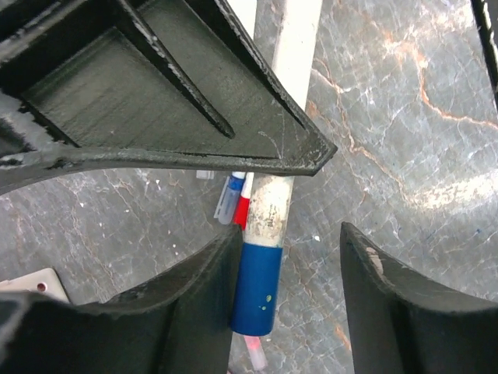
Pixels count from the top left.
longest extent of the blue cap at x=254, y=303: 0.03 m
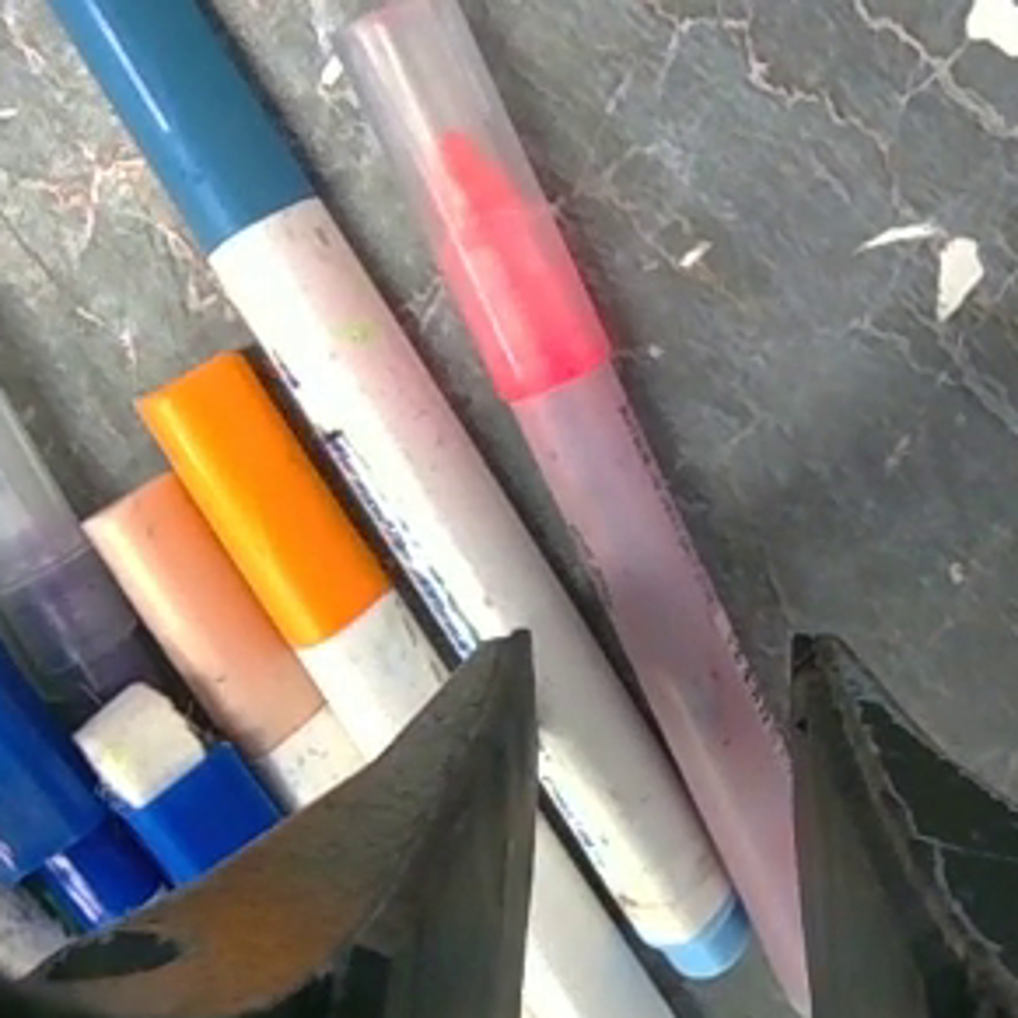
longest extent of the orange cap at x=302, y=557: 0.03 m
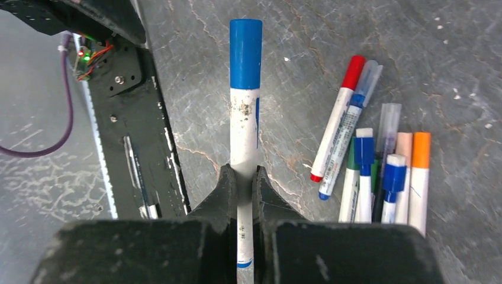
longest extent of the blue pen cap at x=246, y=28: 0.03 m
